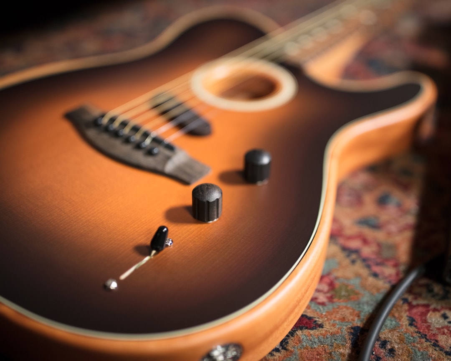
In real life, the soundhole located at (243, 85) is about 9.1 centimetres long.
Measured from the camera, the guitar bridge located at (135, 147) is 44.9 centimetres away.
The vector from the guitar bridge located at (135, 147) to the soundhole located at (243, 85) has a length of 16.3 centimetres.
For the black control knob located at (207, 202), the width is 1.8 centimetres.
